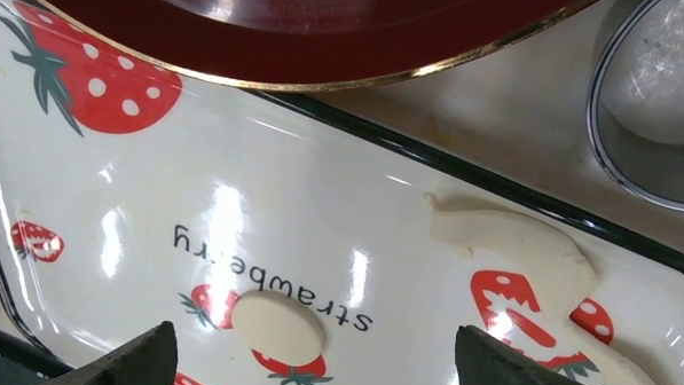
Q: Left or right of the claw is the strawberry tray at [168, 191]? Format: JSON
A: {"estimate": "left"}
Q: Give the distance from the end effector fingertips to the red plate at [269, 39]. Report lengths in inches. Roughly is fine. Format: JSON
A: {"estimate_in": 4}
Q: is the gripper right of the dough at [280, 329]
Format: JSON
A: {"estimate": true}
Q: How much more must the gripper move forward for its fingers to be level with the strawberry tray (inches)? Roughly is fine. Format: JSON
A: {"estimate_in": 4}
